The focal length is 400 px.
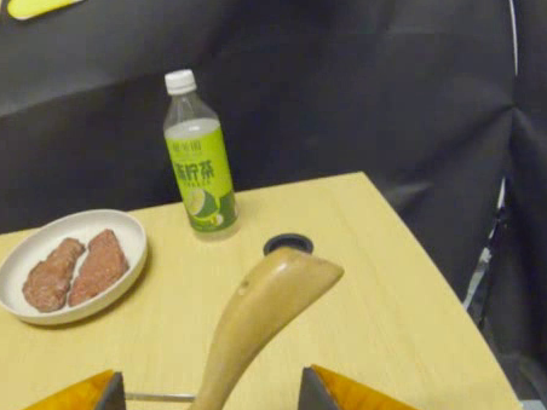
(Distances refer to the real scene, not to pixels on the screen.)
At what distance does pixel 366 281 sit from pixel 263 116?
380 millimetres

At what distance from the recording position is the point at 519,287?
2.488 feet

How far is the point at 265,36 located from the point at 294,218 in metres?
0.34

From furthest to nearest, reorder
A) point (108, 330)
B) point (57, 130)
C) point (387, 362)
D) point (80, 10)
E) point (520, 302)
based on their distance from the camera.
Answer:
point (520, 302)
point (57, 130)
point (80, 10)
point (108, 330)
point (387, 362)

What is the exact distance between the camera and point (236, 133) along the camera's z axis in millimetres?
631

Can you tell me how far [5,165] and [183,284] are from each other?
44.7 centimetres

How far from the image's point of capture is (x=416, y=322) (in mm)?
301

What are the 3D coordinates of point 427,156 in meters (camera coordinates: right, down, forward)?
(0.306, -0.109, 0.715)

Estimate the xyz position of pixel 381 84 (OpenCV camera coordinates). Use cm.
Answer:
(19.6, -23.8, 63.0)

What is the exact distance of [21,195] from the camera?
0.59 metres

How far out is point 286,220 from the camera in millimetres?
459

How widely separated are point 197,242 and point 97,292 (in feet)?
0.44

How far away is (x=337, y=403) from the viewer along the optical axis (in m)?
0.11

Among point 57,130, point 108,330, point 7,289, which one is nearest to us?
point 108,330

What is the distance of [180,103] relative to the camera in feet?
1.23

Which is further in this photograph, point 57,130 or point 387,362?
point 57,130

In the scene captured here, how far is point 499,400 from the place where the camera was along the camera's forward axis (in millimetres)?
215

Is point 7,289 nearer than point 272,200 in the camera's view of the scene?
Yes

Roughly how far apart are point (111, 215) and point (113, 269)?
0.10 meters

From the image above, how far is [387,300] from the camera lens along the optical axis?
1.077 ft

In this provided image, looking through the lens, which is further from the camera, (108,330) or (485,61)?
(485,61)

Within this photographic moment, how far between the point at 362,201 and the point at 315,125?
0.758 ft

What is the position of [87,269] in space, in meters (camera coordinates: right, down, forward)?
(-0.208, 0.082, 0.395)
